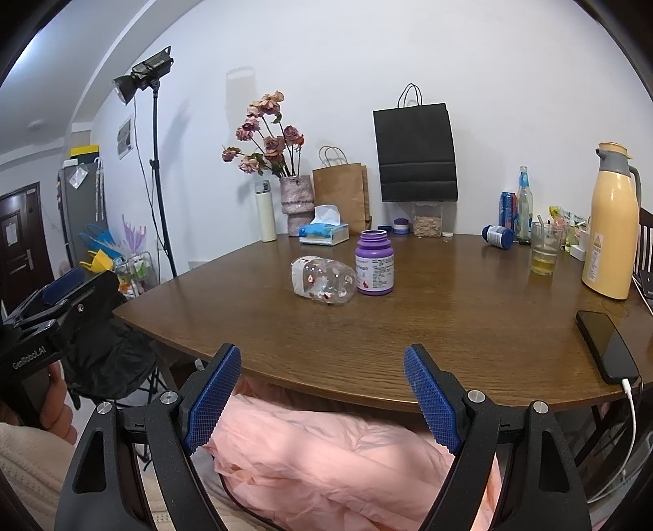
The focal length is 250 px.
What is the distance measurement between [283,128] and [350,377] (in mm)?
1032

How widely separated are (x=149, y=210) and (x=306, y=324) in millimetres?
1817

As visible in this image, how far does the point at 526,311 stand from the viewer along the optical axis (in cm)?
28.3

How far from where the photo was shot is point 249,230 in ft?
3.922

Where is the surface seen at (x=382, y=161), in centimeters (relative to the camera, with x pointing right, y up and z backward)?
(19.7, 37.2, -74.0)

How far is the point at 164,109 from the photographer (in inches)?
45.00

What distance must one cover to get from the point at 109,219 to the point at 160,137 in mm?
1352

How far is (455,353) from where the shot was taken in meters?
0.238

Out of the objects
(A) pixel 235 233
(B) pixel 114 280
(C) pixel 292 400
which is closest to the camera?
(B) pixel 114 280

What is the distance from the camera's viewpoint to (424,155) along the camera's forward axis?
66.2cm

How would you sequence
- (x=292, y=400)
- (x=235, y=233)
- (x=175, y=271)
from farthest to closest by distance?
(x=235, y=233)
(x=175, y=271)
(x=292, y=400)

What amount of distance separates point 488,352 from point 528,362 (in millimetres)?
52

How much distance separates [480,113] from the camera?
2.017 ft

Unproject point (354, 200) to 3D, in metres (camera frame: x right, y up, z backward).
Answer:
(0.118, 0.274, -0.870)

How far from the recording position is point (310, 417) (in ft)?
0.826

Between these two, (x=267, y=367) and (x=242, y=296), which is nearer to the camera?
(x=267, y=367)

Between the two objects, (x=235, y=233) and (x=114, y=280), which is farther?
(x=235, y=233)

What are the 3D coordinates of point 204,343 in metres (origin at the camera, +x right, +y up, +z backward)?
(-0.159, -0.090, -0.306)

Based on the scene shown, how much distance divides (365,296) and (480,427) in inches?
13.84

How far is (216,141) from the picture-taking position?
1.089m

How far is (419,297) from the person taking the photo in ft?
1.240

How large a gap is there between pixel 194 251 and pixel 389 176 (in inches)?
48.65

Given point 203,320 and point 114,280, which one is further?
point 203,320
